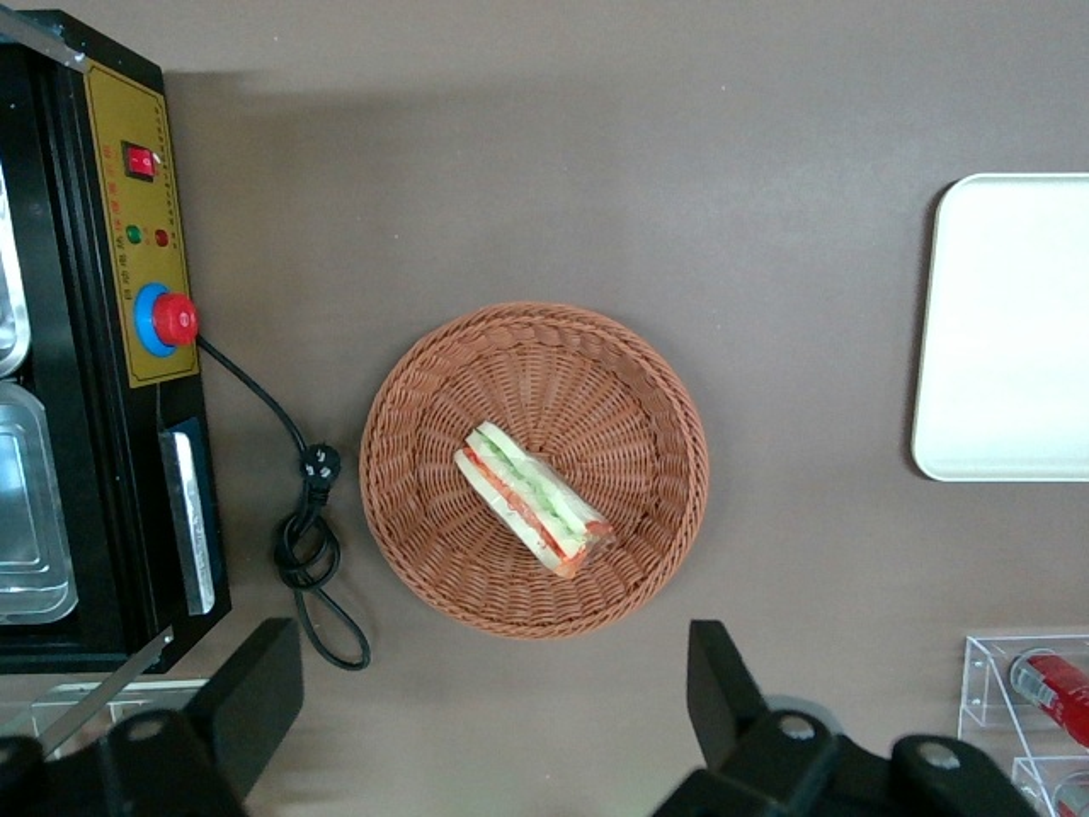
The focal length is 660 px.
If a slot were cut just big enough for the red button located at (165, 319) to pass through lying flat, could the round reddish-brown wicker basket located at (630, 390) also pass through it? No.
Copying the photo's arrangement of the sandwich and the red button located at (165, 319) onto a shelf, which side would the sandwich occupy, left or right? Right.
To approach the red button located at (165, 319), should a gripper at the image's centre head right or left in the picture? Left.
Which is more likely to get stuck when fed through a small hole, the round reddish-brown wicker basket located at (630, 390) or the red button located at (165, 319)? The round reddish-brown wicker basket.
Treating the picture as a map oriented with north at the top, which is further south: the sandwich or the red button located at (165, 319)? The sandwich.
